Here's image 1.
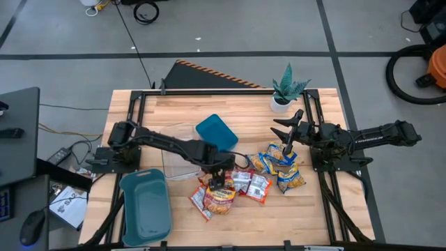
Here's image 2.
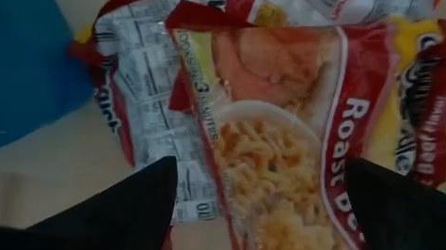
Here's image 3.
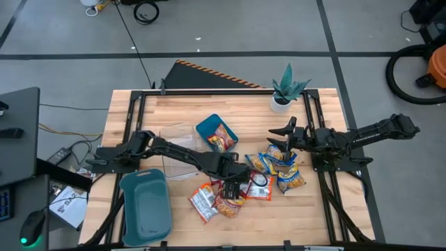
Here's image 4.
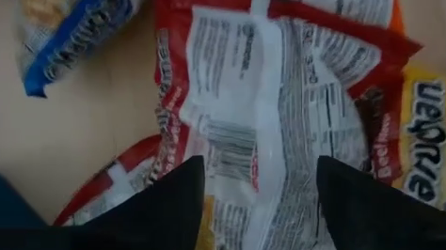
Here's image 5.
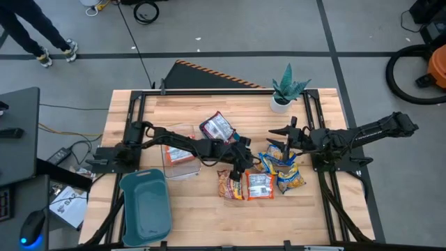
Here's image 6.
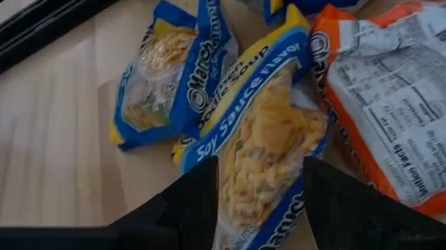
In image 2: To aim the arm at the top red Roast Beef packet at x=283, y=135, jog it 0.6 cm right and 1.3 cm up.
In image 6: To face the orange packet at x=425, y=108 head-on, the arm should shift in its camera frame up.
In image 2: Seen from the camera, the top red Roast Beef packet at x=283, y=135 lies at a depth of 10.7 cm.
